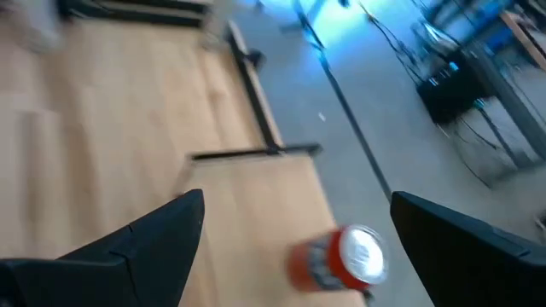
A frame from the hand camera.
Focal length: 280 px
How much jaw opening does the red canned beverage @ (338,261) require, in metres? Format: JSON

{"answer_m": 0.054}

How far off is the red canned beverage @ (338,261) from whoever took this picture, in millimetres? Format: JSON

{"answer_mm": 262}

